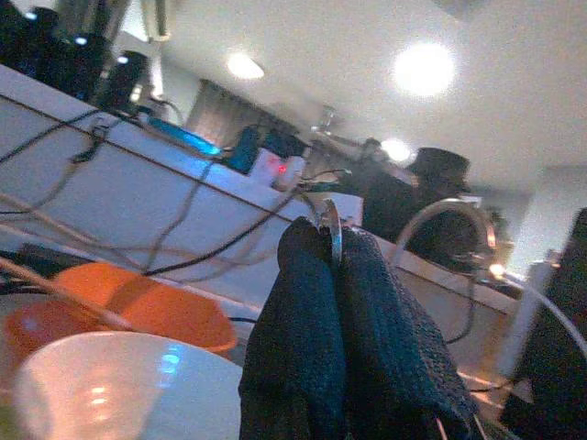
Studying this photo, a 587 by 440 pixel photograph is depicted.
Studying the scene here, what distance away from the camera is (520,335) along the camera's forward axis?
0.677 metres

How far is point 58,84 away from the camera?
519 mm

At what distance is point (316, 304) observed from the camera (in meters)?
0.064

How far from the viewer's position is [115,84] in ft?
1.744

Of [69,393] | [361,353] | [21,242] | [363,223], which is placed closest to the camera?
[361,353]

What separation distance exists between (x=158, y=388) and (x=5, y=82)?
1.420 feet

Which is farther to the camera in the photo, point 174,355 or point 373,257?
point 174,355

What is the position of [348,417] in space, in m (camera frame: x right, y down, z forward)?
(0.008, 0.032, 0.060)

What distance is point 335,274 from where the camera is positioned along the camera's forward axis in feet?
0.253

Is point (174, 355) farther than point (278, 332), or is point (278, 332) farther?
point (174, 355)

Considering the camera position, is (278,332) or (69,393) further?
(69,393)

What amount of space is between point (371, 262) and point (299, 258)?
0.015m

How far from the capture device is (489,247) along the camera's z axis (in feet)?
1.531

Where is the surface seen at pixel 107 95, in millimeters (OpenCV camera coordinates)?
(-269, -178, 521)

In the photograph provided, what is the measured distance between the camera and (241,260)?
0.580m

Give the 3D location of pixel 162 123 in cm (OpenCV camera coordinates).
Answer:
(-17.8, -12.9, 48.8)

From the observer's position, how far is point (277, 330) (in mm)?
61

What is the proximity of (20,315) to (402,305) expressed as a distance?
352mm

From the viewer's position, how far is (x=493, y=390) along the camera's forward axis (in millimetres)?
708

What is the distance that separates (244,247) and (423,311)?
1.695 ft

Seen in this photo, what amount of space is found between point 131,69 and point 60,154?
16.3 cm

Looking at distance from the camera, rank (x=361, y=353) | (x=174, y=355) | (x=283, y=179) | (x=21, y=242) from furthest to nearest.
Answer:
(x=283, y=179), (x=21, y=242), (x=174, y=355), (x=361, y=353)

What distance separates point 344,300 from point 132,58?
0.593 metres
